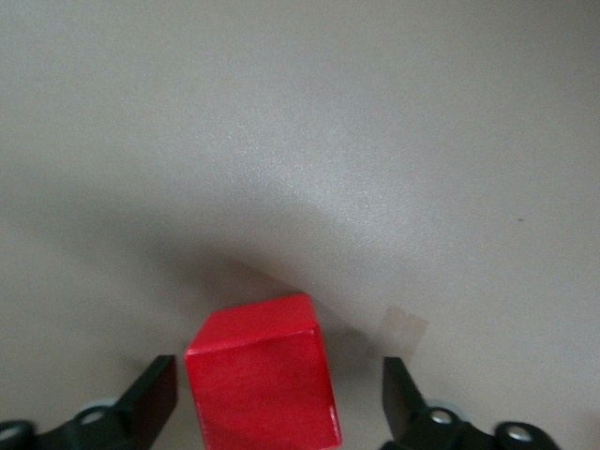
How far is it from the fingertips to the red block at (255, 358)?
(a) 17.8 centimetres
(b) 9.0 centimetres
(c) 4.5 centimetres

c

